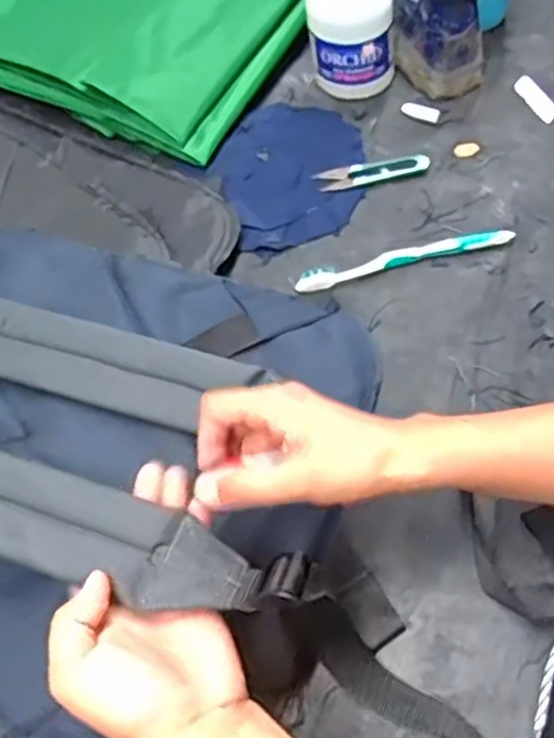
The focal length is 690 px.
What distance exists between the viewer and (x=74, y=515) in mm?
401

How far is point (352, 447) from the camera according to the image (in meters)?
0.36

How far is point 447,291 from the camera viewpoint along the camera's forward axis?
1.735 ft

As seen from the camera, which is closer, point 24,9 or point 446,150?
point 446,150

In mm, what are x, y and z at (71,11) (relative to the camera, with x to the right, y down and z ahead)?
(-207, -370, 717)

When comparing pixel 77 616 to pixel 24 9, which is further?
pixel 24 9

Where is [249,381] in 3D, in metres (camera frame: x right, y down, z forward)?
(-0.017, 0.006, 0.491)

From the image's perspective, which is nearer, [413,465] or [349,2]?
[413,465]

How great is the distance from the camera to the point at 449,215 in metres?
0.57

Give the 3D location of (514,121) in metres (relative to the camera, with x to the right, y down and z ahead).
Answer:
(0.224, -0.235, 0.609)

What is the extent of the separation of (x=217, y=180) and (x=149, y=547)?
0.34m

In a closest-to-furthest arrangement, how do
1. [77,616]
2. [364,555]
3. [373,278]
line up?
[77,616] < [364,555] < [373,278]

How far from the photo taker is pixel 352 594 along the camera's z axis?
1.430 feet

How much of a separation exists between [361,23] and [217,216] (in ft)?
0.73

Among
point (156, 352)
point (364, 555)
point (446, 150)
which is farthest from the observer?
point (446, 150)

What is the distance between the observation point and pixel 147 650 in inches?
13.89

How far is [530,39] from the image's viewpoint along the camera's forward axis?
664mm

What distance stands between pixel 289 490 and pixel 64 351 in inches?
8.86

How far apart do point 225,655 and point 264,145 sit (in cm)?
44.2

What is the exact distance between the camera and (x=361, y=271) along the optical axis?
0.55 metres

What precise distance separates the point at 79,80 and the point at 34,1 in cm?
17.3

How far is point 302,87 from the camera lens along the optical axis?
0.68 meters

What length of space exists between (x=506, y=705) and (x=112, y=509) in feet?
0.82
